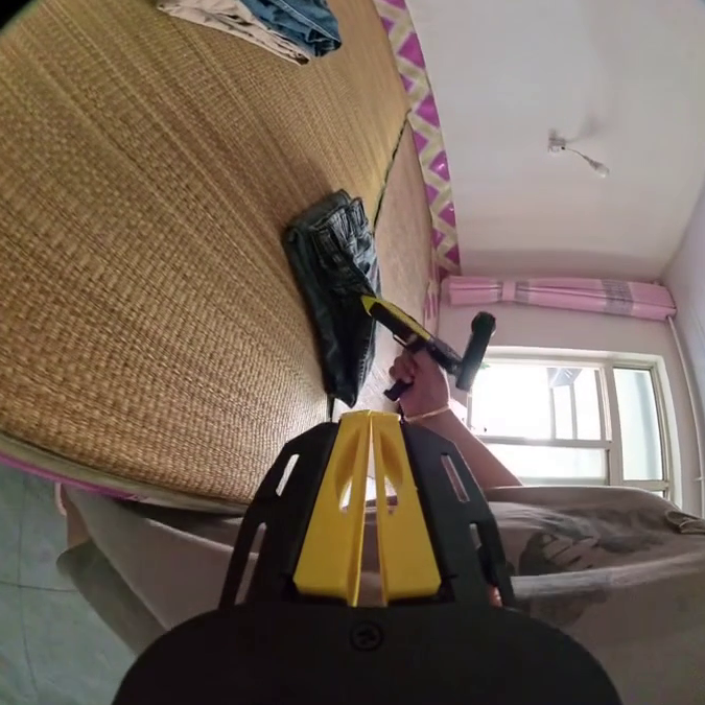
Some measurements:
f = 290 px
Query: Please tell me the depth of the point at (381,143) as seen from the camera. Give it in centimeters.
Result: 106.1 centimeters
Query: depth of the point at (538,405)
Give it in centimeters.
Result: 219.2 centimeters
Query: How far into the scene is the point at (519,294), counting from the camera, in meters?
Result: 2.399 meters
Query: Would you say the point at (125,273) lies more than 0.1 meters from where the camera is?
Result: yes
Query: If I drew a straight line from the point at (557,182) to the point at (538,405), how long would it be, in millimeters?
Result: 1854 millimeters
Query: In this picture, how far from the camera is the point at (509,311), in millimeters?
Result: 2503 millimeters
